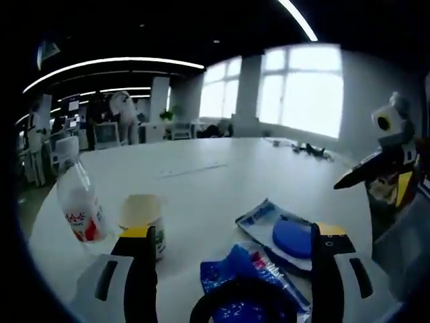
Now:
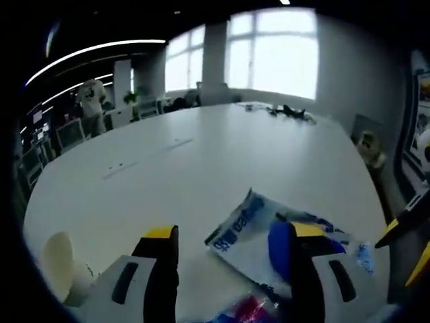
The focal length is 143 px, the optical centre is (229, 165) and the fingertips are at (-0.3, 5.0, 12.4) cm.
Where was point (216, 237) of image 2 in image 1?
[242, 219]
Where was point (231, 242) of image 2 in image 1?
[251, 224]
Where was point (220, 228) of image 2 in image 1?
[245, 215]
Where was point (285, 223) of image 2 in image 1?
[286, 221]
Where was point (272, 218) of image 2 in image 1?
[278, 217]
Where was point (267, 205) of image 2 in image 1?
[276, 209]
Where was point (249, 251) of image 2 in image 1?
[261, 230]
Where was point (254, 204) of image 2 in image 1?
[268, 207]
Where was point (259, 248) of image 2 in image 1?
[267, 230]
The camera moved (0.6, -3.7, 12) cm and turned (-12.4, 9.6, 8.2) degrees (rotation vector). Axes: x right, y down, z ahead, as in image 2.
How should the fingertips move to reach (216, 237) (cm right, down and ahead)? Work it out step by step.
Match in image 1: (242, 219)
Lens distortion: small
Corrected for the turn = (242, 219) rotated by (12.4, -9.6, -8.2) degrees = (223, 185)
Parallax in y = 185 − 237 = -52 px
Pixels from centre = 185 − 165 = 20 px
Depth = (focal length × move down − pixels from centre × move ahead) / parallax = (143 × (-3.7) − 20 × 12) / (-52) = (-529.1 − 240) / (-52) = -769.1 / (-52) = 14.8 cm
Right of the camera ≈ -1.5 cm
Down from the camera ≈ 8.1 cm
From the fingertips = (right, down, depth) − fingertips = (-1.5, 8.1, 14.8) − (-0.3, 5.0, 12.4) = (-1.2, 3.1, 2.4) cm
Would the fingertips close on that exact spot? no
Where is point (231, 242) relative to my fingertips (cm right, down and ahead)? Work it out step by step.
Match in image 1: (251, 224)
Lens distortion: small
Corrected for the turn = (251, 224) rotated by (12.4, -9.6, -8.2) degrees = (232, 188)
Parallax in y = 188 − 242 = -54 px
Pixels from centre = 188 − 165 = 23 px
Depth = (focal length × move down − pixels from centre × move ahead) / parallax = (143 × (-3.7) − 23 × 12) / (-54) = (-529.1 − 276) / (-54) = -805.1 / (-54) = 14.9 cm
Right of the camera ≈ 0.2 cm
Down from the camera ≈ 8.9 cm
From the fingertips = (right, down, depth) − fingertips = (0.2, 8.9, 14.9) − (-0.3, 5.0, 12.4) = (0.5, 3.9, 2.5) cm
Would the fingertips close on that exact spot? no
